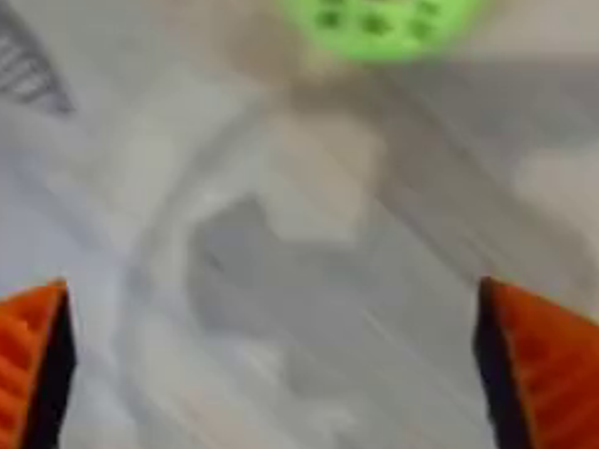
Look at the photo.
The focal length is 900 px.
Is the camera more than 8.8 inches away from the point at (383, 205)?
Yes.
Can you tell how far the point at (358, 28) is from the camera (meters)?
I'd say 0.391 meters.
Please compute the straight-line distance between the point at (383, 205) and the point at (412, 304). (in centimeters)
They're about 4.9 centimeters apart.
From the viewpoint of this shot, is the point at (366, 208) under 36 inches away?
Yes.
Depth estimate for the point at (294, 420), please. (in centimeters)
I'd estimate 44.1 centimeters.
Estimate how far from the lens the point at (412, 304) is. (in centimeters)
Approximately 43.0 centimeters.
